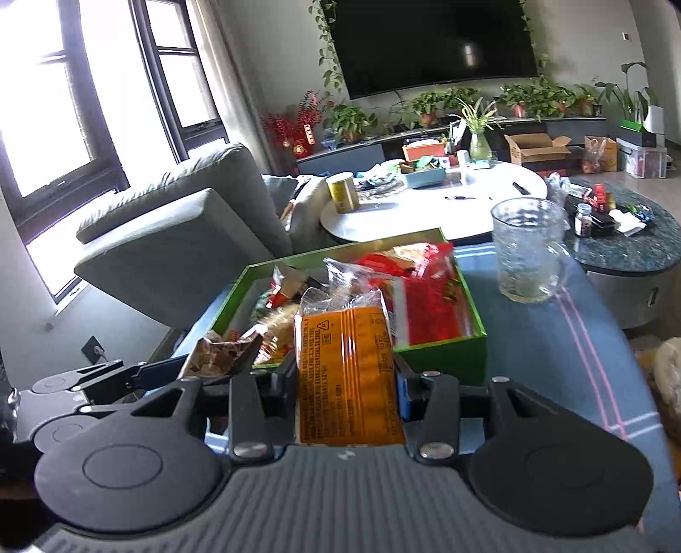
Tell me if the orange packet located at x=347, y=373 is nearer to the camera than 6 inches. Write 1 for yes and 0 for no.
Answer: 1
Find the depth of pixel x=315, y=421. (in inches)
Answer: roughly 4 inches
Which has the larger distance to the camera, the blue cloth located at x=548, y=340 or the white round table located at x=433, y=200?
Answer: the white round table
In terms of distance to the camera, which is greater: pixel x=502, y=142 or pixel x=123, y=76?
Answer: pixel x=502, y=142
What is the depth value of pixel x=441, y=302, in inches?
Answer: roughly 10 inches
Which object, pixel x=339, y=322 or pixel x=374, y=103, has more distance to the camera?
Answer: pixel x=374, y=103
